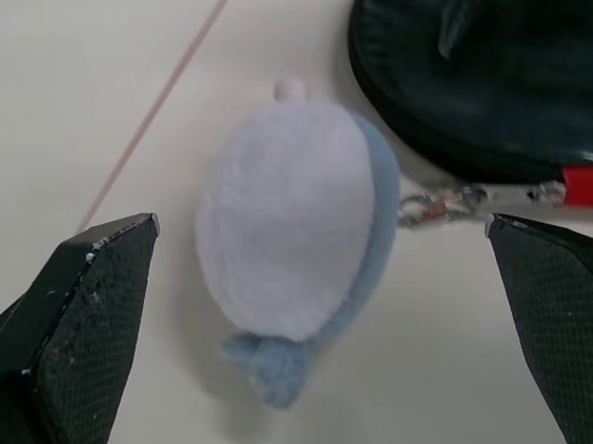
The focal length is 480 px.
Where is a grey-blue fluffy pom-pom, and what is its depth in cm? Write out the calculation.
Pixel: (276, 362)
Edge pixels: (232, 363), (306, 378)
Apparent size = sqrt((306 - 232)^2 + (378 - 363)^2) = 76 px
Physical size ≈ 2.4 cm
Distance from the camera = focal length * physical size / apparent size = 480 * 2.4 / 76 = 15.2 cm
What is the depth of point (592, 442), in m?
0.07
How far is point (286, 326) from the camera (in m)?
0.14
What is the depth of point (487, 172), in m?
0.18
